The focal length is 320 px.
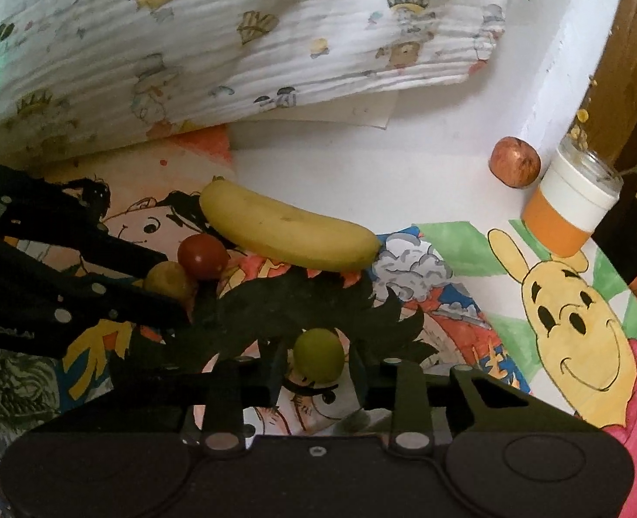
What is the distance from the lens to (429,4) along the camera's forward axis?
0.19 m

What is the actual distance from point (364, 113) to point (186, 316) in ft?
0.84

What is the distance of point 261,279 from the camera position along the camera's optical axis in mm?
197

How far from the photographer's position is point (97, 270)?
17.8cm

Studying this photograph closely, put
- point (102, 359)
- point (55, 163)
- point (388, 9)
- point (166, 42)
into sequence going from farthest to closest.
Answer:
point (55, 163) > point (388, 9) > point (166, 42) > point (102, 359)

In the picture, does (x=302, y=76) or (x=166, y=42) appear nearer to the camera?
(x=166, y=42)

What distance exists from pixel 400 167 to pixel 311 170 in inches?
3.86

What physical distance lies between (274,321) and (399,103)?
0.26 m

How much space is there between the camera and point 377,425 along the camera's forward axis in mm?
140

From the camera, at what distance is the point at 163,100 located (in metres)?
0.21

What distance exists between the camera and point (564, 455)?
0.04 m

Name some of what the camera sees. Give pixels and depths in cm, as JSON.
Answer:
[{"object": "yellow banana", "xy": [288, 231], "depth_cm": 19.1}, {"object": "brown-yellow round fruit", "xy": [168, 279], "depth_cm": 15.8}, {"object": "small red tomato", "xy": [203, 257], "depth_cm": 17.3}, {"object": "red apple", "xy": [515, 161], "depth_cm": 31.9}, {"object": "Winnie-the-Pooh drawing", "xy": [575, 318], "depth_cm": 22.1}, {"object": "printed white cloth", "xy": [227, 48], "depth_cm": 19.6}]

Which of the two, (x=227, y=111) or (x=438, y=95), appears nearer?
(x=227, y=111)

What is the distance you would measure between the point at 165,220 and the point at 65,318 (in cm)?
14.1

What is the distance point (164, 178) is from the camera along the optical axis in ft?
0.80

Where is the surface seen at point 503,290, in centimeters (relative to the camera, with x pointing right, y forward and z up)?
(14.6, 22.6, -2.4)

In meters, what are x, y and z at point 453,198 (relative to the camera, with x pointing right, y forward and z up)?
(0.133, 0.300, 0.060)

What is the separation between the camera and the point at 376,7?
194 mm
